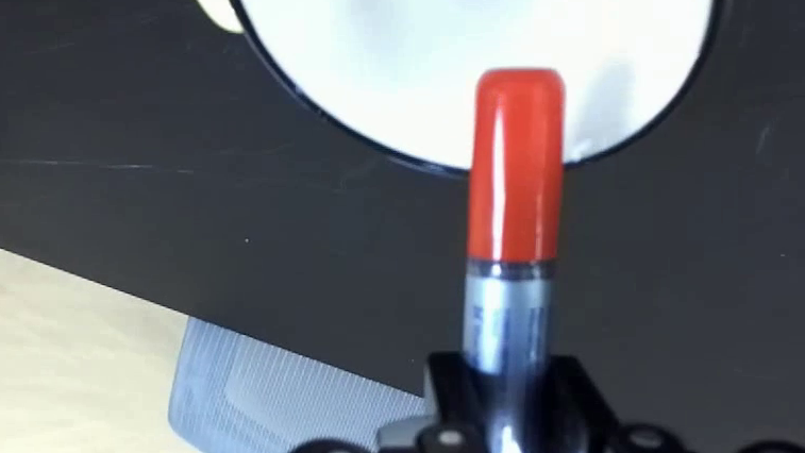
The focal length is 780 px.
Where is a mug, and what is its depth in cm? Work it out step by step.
Pixel: (365, 18)
Opposite edges: (265, 53), (703, 53)
Size in pixels = 703 - 265 = 438 px
Actual size ≈ 9.3 cm
Depth = focal length × actual size / size in pixels = 780 × 9.3 / 438 = 16.6 cm
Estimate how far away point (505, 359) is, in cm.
15.7
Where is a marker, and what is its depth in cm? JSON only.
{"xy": [517, 169], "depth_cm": 14.9}
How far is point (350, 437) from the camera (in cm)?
60.0
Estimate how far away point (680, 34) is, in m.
0.14
